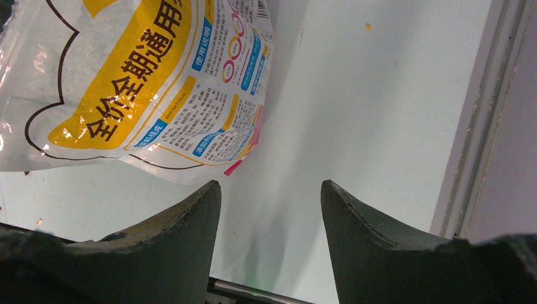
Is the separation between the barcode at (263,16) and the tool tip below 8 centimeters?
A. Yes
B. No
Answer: B
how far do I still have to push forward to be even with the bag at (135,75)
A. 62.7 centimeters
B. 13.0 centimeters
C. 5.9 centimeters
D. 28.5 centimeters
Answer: C
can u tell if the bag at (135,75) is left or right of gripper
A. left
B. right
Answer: A
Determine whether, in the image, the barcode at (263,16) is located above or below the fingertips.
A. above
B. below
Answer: A
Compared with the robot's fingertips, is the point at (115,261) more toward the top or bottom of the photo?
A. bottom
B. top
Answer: A
